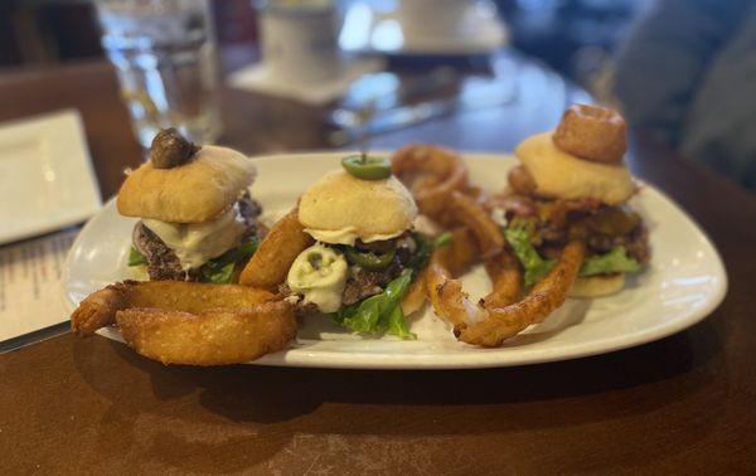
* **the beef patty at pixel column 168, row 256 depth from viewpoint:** 419 millimetres
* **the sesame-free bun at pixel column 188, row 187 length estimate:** 70 millimetres
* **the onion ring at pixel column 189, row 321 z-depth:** 364 millimetres
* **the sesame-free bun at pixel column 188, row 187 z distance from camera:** 397 millimetres
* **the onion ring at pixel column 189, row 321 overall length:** 98 millimetres
